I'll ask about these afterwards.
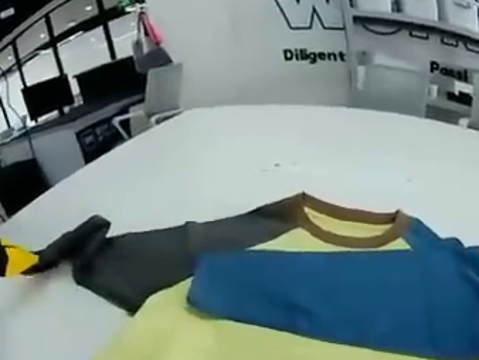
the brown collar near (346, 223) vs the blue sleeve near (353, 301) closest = blue sleeve
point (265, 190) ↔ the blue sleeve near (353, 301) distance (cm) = 22.9
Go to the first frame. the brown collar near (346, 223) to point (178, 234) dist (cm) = 19.5
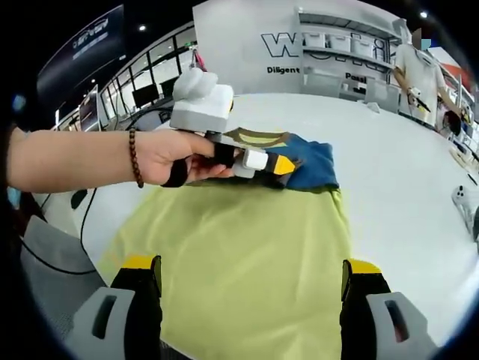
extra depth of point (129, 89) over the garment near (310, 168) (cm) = 293.4
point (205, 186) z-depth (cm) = 26.9
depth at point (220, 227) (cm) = 20.3
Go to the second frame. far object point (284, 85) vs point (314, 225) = point (284, 85)
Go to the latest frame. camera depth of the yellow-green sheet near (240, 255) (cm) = 17.1
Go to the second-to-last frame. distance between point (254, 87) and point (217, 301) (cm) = 261.1
